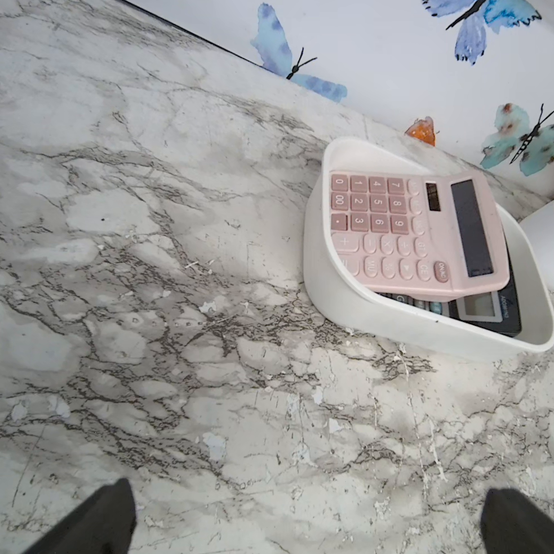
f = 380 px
distance from camera to the pink calculator at [416, 228]? -> 29.6 centimeters
What left-right shift would put the TCP in line with the pink calculator at [416, 228]? -> 8.6 centimeters to the right
